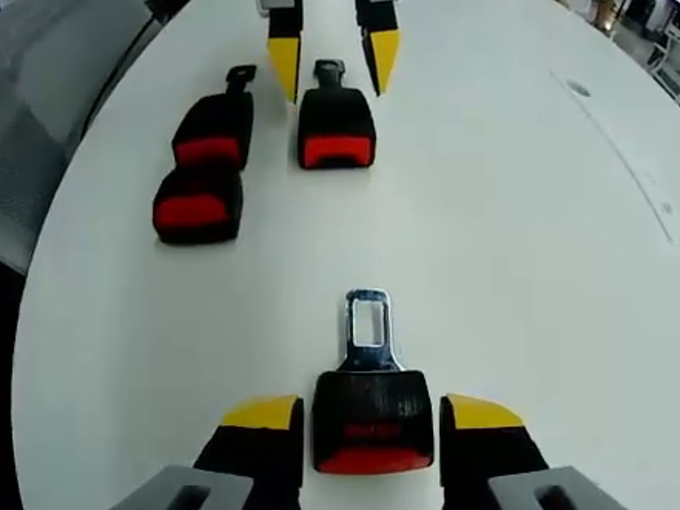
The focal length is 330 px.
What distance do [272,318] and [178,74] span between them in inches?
12.01

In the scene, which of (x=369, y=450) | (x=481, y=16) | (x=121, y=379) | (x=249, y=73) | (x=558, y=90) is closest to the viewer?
(x=369, y=450)

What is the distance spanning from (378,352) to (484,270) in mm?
88

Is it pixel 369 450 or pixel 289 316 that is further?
pixel 289 316

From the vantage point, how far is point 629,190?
0.838ft

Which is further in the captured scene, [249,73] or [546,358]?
[249,73]

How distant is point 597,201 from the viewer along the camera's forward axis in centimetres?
23.6

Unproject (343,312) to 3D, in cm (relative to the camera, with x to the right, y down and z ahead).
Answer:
(0.2, 3.0, 17.0)

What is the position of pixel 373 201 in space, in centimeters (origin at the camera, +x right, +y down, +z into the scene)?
(2.2, -3.5, 21.0)

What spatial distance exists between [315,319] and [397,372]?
2.11 inches

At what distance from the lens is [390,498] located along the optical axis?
12.1 centimetres

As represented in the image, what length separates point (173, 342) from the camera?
15.4 cm

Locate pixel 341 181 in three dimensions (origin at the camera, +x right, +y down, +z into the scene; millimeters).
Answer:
(1, -50, 217)

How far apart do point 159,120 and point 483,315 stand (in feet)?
0.994

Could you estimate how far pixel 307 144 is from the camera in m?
0.199

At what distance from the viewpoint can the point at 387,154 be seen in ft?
0.767

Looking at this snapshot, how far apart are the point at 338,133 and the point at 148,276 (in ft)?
0.480

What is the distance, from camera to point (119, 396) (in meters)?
0.135

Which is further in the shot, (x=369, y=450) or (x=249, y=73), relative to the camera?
(x=249, y=73)

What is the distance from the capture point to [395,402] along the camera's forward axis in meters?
0.121

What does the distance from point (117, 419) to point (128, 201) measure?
14.9 cm

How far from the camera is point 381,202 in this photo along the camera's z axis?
0.688ft

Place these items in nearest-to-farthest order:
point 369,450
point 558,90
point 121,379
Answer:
point 369,450, point 121,379, point 558,90
